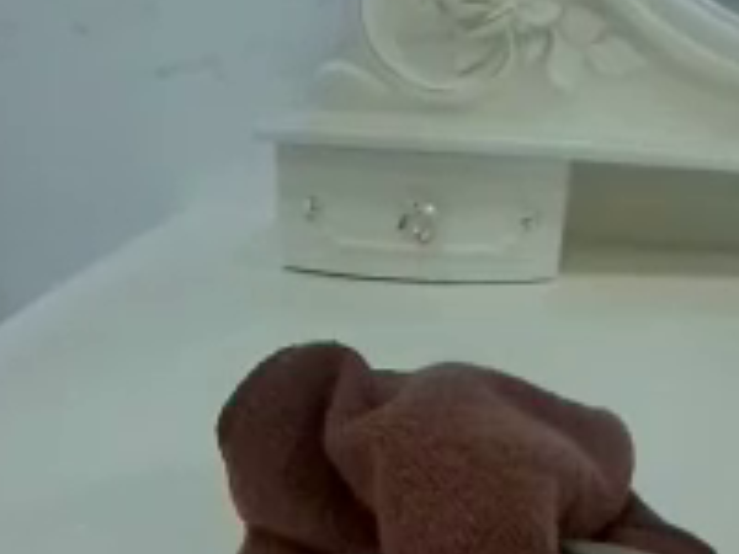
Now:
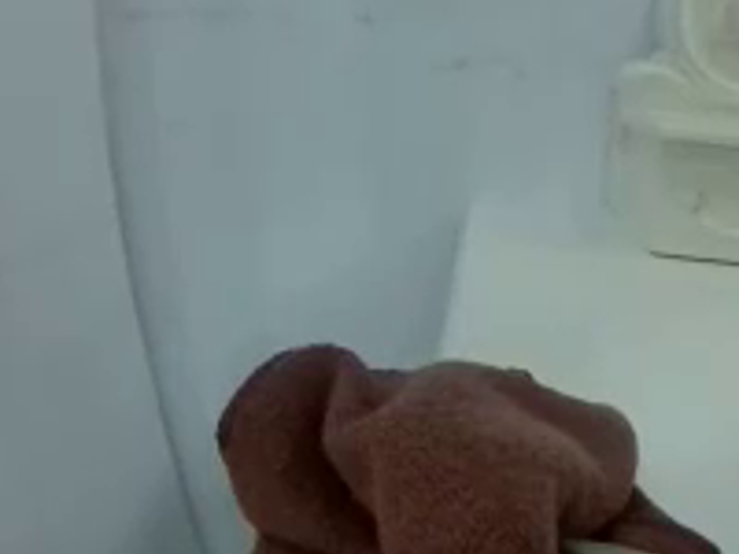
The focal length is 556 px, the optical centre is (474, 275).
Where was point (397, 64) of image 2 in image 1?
[108, 73]
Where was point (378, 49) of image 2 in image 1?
[92, 59]
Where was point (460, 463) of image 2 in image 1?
on the gripper
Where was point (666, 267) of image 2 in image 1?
[284, 281]
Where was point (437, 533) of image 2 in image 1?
on the gripper
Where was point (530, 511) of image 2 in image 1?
on the gripper
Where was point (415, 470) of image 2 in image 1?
on the gripper
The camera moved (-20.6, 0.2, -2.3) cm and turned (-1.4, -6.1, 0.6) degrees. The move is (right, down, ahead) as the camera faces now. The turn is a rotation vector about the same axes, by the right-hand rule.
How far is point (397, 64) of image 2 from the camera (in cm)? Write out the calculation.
In image 1: (108, 73)
Lens distortion: too large to triangulate
Depth by eye: about 47.0 cm
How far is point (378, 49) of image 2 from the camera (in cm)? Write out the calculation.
In image 1: (92, 59)
Lens distortion: too large to triangulate
Depth by eye: about 46.5 cm
